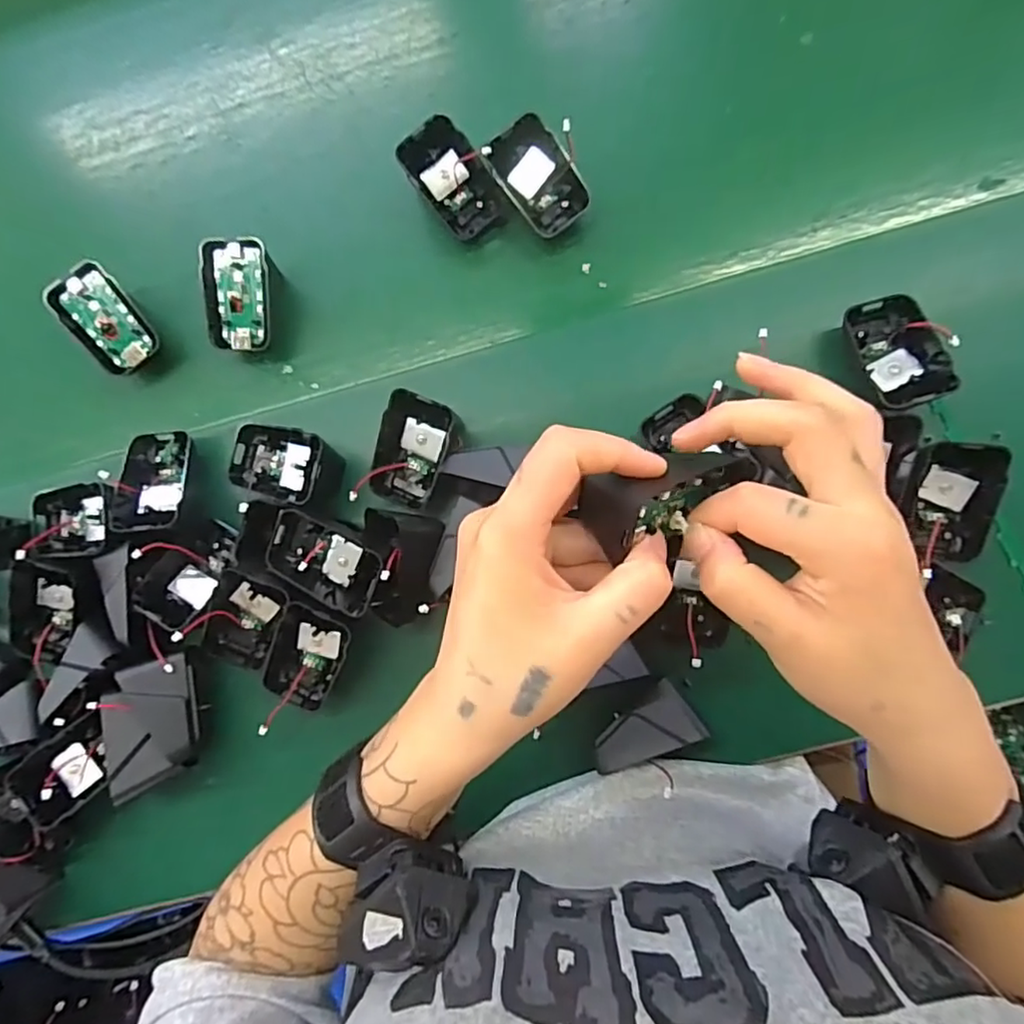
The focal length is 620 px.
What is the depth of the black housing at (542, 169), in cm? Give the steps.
Endpoints: (504, 131), (575, 223)
Real size ≈ 7.5 cm
Size in pixels = √((575 − 504)² + (223 − 131)²) = 116 px
Distance = focal length × real size ÷ size in pixels = 620 × 7.5 ÷ 116 = 40.1 cm
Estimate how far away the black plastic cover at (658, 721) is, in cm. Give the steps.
Endpoints: (598, 772), (686, 702)
Real size ≈ 6.5 cm
Size in pixels = √((686 − 598)² + (772 − 702)²) = 112 px
Distance = focal length × real size ÷ size in pixels = 620 × 6.5 ÷ 112 = 36.0 cm
